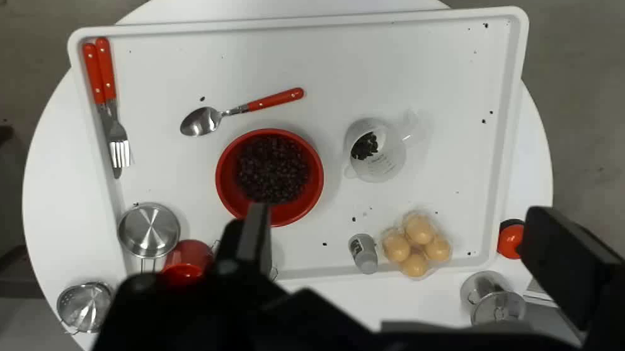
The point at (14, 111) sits 1492 mm from the camera.
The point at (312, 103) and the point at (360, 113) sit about 79 mm from each other.
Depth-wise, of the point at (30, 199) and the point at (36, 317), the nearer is the point at (30, 199).
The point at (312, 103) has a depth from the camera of 716 mm.
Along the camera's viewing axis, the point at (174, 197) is 767 mm out.
